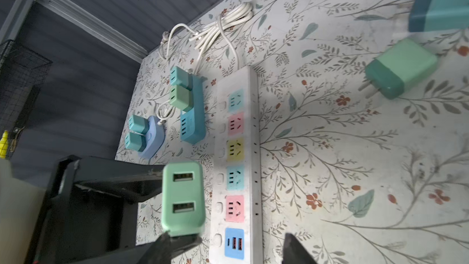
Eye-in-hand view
Operator: For someone standing opposite the camera and facing it, is the white power strip at x=254, y=133 to their left or right of the mint-green USB charger plug at x=182, y=199?
Robot: left
Operator: Picture this frame reflected across its horizontal center line. On which side of the white power strip at x=254, y=133, left or right, does the mint-green USB charger plug at x=182, y=199 land?
Robot: left
